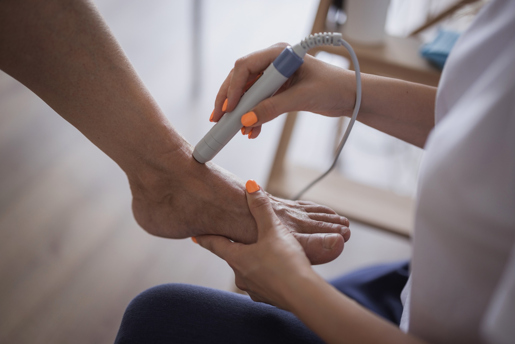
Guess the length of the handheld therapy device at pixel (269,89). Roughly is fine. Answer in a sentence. In the real world, the longest dimension of the handheld therapy device at pixel (269,89) is about 201 mm.
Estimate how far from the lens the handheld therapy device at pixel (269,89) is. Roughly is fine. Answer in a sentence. The distance from the camera to the handheld therapy device at pixel (269,89) is 461 mm.
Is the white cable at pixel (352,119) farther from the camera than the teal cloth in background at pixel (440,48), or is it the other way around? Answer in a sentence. Of the white cable at pixel (352,119) and the teal cloth in background at pixel (440,48), the camera is farther from the teal cloth in background.
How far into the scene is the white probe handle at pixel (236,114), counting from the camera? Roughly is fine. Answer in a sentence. From the lens, the white probe handle at pixel (236,114) is about 479 mm away.
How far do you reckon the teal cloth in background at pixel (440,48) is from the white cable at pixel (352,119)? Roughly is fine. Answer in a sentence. The distance separating the teal cloth in background at pixel (440,48) and the white cable at pixel (352,119) is roughly 259 mm.
